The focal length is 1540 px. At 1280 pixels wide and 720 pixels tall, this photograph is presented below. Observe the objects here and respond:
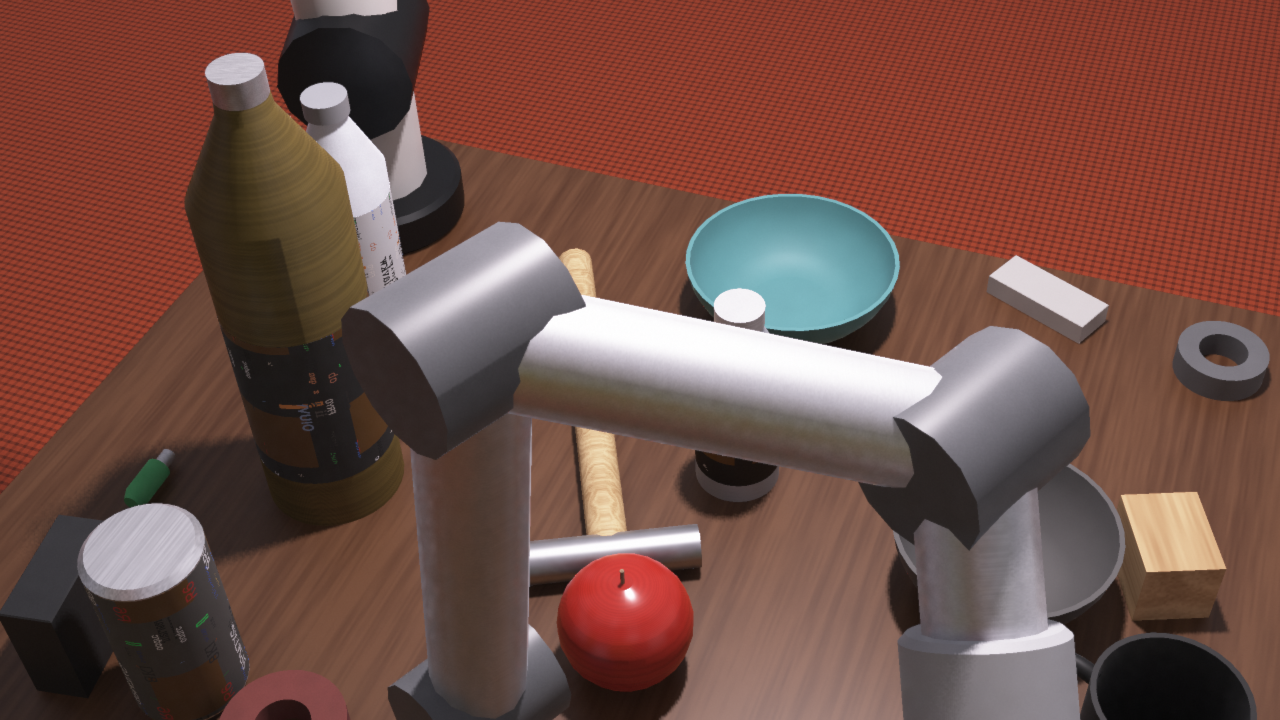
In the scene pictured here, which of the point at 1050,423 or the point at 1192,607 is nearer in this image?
the point at 1050,423

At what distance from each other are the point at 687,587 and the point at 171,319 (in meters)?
0.451

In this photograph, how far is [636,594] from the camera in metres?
0.840

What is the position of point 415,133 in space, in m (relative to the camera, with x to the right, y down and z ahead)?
(-0.167, -0.169, 1.147)

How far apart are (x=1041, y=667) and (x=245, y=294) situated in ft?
1.611

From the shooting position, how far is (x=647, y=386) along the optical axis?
20.76 inches

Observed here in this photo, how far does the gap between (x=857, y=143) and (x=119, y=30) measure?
1.418m

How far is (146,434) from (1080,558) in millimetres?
612

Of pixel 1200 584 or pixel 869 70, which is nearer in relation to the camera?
pixel 1200 584

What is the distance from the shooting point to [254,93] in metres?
0.790

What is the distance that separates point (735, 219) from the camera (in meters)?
1.129

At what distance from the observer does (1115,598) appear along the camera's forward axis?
35.95 inches

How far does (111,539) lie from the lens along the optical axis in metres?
0.813

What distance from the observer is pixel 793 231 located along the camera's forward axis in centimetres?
113.9

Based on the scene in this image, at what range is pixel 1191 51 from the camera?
2.738 meters

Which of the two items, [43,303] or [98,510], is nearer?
[98,510]

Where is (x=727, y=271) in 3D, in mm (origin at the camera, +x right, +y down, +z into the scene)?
(64, -65, 1122)
